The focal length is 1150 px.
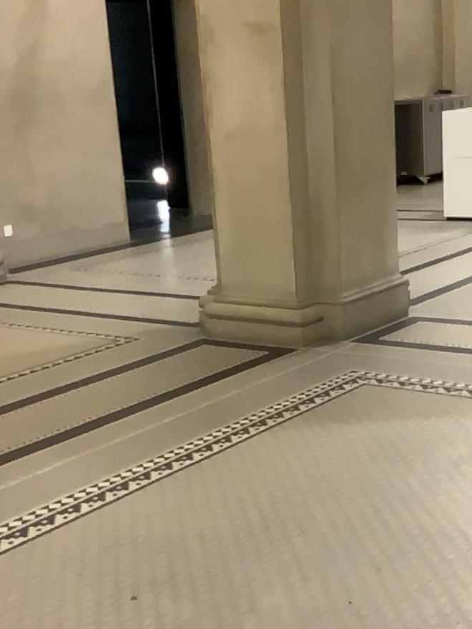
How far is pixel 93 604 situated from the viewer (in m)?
3.35

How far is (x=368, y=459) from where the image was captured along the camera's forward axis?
4.37 m

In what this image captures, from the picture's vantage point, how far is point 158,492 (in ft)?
13.8

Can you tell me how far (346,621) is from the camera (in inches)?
123

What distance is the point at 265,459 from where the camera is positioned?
446 cm
